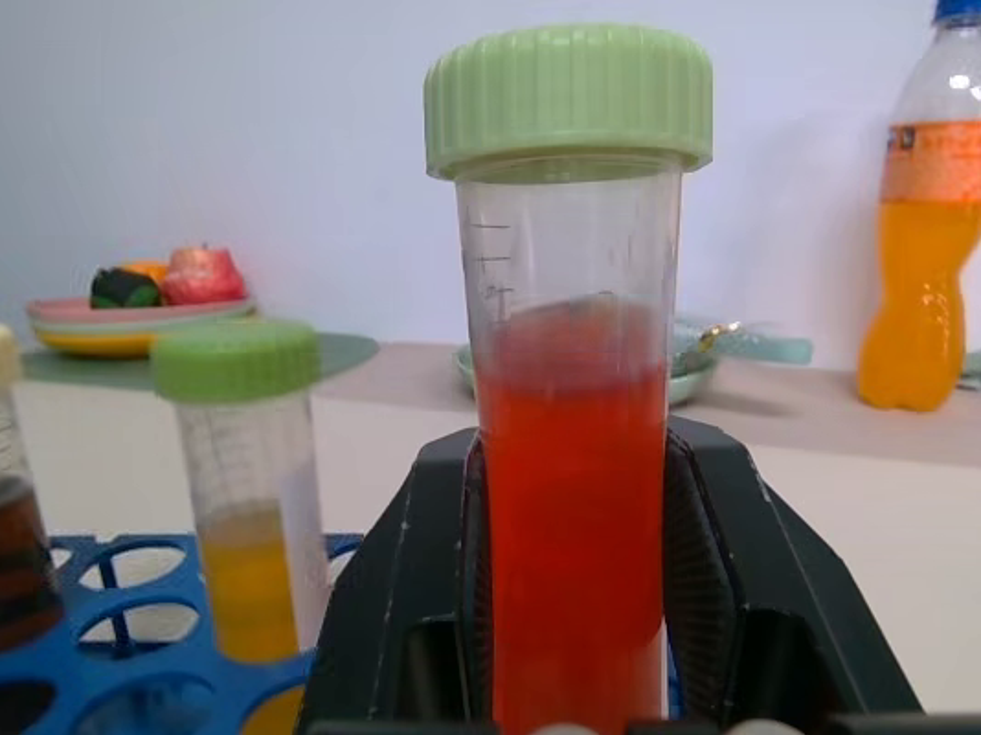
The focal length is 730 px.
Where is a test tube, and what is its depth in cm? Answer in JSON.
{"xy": [239, 377], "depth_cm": 14.0}
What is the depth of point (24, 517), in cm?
16.6
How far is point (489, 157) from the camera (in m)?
0.073
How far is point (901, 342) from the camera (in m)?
0.479
